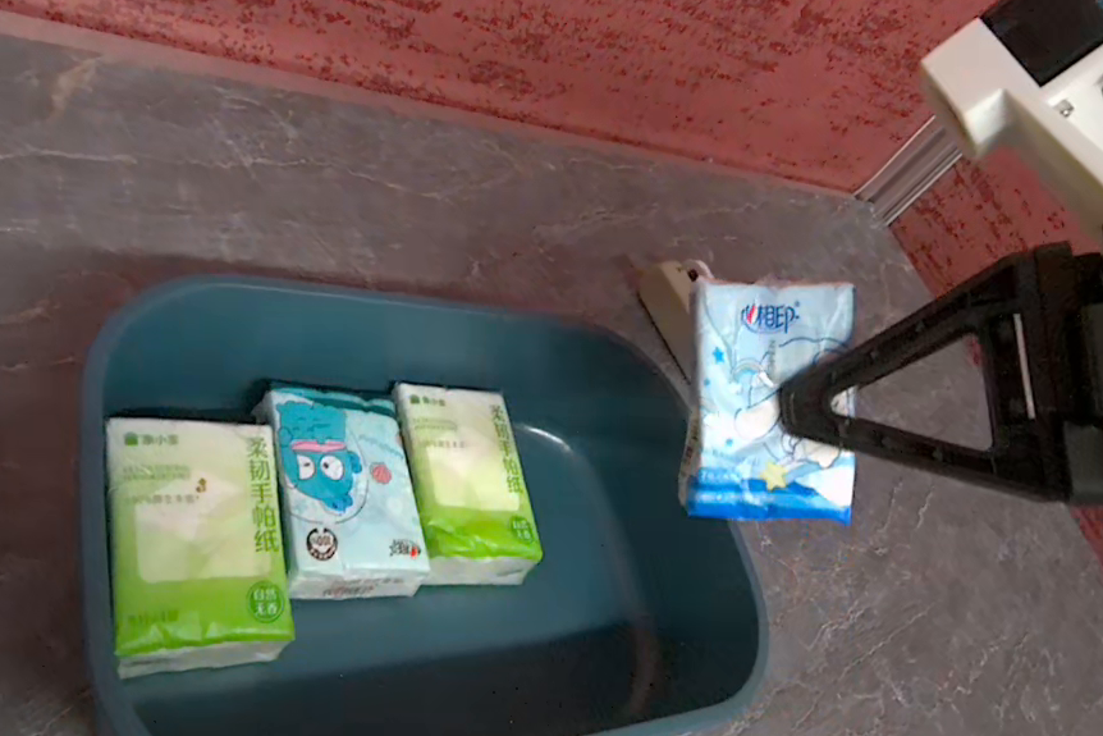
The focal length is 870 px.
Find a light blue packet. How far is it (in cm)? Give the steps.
Location: (749, 343)
Edge pixels: (767, 518), (771, 282)
Apparent size = √((771 - 767)² + (518 - 282)²) = 236 px
Physical size ≈ 7.2 cm
Distance = focal length × physical size / apparent size = 870 × 7.2 / 236 = 26.5 cm
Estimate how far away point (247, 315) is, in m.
0.300
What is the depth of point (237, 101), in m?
0.437
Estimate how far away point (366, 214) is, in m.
0.443
